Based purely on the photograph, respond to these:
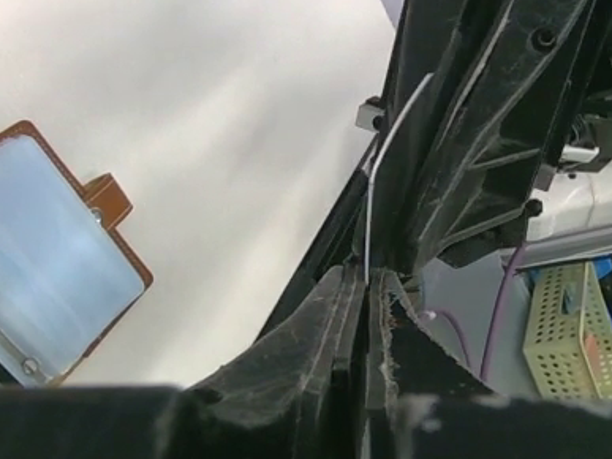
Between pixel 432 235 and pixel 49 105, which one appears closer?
pixel 432 235

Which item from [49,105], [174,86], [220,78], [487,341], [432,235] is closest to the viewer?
[432,235]

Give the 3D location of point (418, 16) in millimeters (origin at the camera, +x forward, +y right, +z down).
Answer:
(187, 35, -66)

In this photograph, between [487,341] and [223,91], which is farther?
[487,341]

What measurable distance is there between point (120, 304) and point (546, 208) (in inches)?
11.31

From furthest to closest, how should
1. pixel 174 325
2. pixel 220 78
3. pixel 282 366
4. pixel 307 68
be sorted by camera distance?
pixel 307 68 → pixel 220 78 → pixel 174 325 → pixel 282 366

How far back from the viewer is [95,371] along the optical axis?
0.32 meters

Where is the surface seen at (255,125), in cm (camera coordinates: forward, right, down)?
(45.9, -3.6, -7.6)

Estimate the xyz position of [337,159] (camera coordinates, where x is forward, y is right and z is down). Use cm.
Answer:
(54.3, 2.9, -6.2)

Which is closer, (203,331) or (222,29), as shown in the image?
(203,331)

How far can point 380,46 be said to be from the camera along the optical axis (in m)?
0.66

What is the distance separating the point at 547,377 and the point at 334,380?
0.80 m

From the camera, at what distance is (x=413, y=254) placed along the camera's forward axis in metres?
0.17

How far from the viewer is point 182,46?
1.357 ft

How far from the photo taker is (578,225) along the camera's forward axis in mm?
442

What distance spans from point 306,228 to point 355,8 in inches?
10.93

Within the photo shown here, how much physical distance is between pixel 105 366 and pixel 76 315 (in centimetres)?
3.4

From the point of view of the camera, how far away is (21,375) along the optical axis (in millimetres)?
280

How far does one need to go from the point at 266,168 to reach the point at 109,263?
164 mm

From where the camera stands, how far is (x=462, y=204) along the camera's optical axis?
199 millimetres

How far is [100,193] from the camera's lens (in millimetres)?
324

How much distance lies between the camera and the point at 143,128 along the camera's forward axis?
0.37 meters

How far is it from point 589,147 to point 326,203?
0.792 feet
